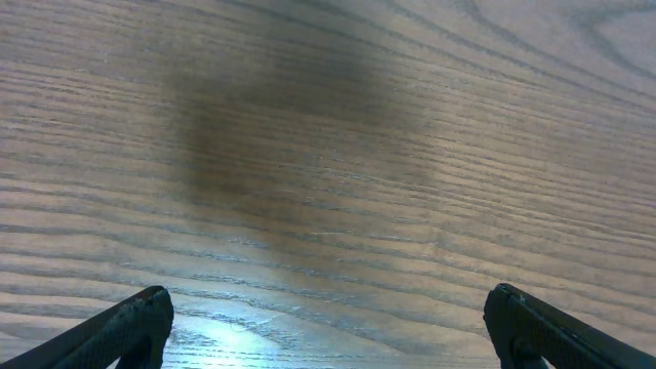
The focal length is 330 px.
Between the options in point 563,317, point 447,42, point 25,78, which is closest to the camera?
point 563,317

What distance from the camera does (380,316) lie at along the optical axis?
20.8 cm

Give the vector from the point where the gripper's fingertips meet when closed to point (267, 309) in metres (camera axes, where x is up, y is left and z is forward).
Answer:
(-0.039, 0.036, 0.099)

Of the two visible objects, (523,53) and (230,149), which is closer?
(230,149)

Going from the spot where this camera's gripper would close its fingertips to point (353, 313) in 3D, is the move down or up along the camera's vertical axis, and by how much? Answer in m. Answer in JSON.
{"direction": "down", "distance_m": 0.045}

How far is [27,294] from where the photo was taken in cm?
17.1

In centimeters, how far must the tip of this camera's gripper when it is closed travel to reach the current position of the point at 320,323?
11.6

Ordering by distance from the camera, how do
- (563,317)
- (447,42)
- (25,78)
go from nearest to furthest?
(563,317) < (25,78) < (447,42)

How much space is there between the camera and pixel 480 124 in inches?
9.13

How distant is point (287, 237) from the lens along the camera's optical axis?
0.20 meters

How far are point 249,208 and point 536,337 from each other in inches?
6.15

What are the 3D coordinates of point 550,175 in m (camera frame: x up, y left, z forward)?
(0.007, -0.160, 0.240)

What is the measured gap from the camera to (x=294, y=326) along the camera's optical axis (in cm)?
19.7

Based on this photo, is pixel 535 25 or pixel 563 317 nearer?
pixel 563 317

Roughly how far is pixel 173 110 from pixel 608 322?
332mm

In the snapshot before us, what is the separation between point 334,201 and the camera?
207 mm

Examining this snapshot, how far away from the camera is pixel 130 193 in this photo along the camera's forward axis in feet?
0.60

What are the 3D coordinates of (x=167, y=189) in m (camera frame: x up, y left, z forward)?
(-0.002, 0.093, 0.188)

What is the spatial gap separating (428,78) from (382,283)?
0.14 metres

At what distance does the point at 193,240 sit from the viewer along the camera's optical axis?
18.9cm

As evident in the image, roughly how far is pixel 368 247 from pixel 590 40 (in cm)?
24.0

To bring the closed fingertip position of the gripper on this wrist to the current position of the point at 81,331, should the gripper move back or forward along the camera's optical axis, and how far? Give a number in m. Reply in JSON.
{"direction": "back", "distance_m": 0.030}

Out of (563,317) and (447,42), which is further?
(447,42)

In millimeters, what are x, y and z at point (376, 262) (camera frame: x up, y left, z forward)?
(-49, -29, 210)

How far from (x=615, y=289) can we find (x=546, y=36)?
196 millimetres

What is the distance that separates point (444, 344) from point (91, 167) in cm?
23.7

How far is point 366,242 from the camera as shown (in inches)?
8.23
